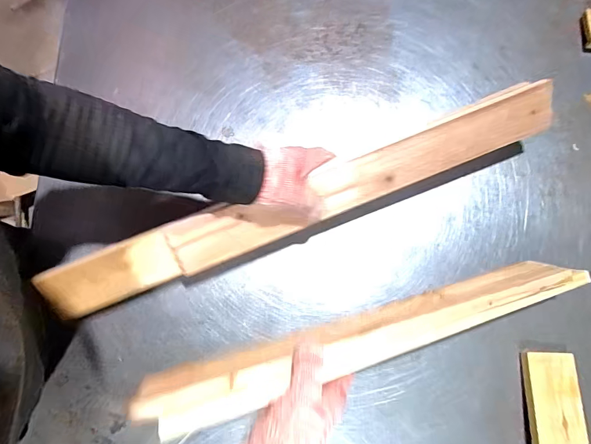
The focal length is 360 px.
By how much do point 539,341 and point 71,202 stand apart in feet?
2.092

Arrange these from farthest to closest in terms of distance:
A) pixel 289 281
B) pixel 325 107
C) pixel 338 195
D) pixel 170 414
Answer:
pixel 325 107
pixel 289 281
pixel 338 195
pixel 170 414

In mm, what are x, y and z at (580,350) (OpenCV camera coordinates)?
(358, 161, 455)

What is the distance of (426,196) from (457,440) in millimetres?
303

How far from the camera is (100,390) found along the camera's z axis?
439mm

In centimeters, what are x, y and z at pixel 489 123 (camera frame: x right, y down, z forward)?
(22.8, -11.6, 42.7)

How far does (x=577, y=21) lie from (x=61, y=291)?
2.568 feet

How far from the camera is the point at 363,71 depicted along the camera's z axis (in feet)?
1.733

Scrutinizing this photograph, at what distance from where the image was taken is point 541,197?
49.6cm

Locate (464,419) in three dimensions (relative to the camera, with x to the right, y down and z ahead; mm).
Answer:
(205, 239, 438)

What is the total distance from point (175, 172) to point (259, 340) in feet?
0.766

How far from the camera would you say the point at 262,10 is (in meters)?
0.548

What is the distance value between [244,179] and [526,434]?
445 mm

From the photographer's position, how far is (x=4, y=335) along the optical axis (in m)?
0.196

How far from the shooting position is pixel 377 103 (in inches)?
20.64

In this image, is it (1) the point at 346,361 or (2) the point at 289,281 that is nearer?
(1) the point at 346,361

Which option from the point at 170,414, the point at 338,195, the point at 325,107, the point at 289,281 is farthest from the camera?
the point at 325,107

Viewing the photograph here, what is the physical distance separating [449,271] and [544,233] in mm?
144

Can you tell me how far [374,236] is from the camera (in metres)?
0.488

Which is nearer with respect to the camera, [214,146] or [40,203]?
[214,146]

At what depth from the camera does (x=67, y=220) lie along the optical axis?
51.4 centimetres

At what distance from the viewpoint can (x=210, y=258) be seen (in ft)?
1.387

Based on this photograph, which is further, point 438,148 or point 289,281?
point 289,281
